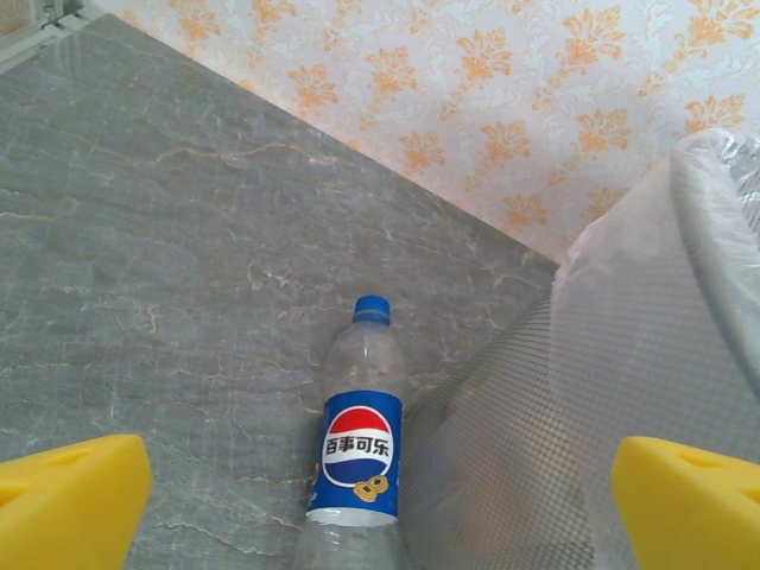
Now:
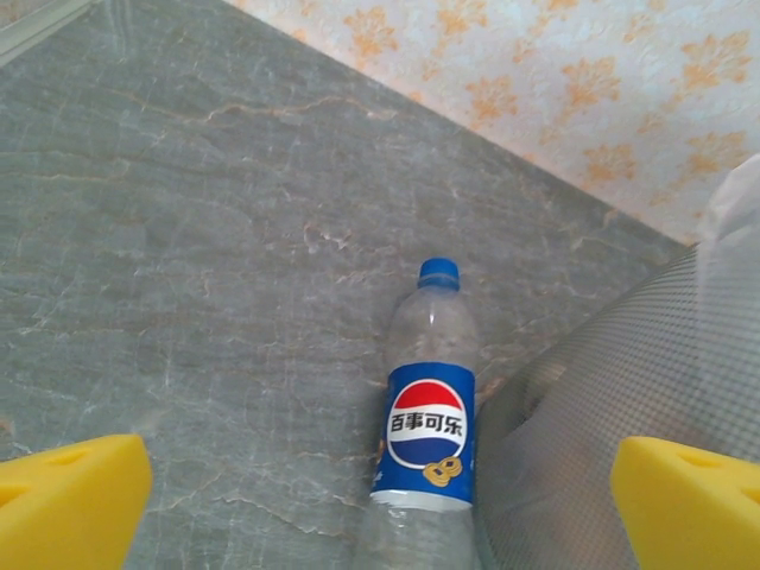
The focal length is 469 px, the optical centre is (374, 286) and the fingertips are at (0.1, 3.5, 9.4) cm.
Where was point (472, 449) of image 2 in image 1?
[398, 468]
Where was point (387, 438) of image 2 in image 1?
[322, 461]
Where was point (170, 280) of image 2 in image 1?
[117, 316]
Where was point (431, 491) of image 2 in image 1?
[361, 506]
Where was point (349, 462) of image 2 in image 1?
[287, 485]
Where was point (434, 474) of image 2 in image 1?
[363, 491]
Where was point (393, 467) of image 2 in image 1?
[327, 486]
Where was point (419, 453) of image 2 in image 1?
[350, 472]
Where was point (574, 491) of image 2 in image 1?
[476, 488]
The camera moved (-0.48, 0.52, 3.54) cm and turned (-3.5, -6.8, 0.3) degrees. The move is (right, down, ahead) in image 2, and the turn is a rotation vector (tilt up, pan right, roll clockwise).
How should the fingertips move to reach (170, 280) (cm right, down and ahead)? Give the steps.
In image 1: (117, 316)
Lens distortion: small, but the parallax is too slight for a reliable depth
Depth by eye: about 31.9 cm
Right of the camera = (x - centre x) * depth / focal length = (170 - 374) * 31.9 / 469 = -13.9 cm
Down from the camera = (y - centre y) * depth / focal length = (280 - 286) * 31.9 / 469 = -0.4 cm
From the fingertips = (right, down, depth) - fingertips = (-13.9, -0.4, 31.9) - (0.1, 3.5, 9.4) = (-14.0, -3.9, 22.5) cm
If I closed now, would that point be between the fingertips? no
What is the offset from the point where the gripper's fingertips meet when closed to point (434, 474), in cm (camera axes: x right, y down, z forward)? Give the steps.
In image 1: (363, 491)
Lens distortion: small, but the parallax is too slight for a reliable depth
Depth by eye: about 25.2 cm
Right of the camera = (x - centre x) * depth / focal length = (434 - 374) * 25.2 / 469 = 3.2 cm
Down from the camera = (y - centre y) * depth / focal length = (474 - 286) * 25.2 / 469 = 10.1 cm
From the fingertips = (right, down, depth) - fingertips = (3.2, 10.1, 25.2) - (0.1, 3.5, 9.4) = (3.1, 6.6, 15.8) cm
If I closed now, would that point be between the fingertips? no
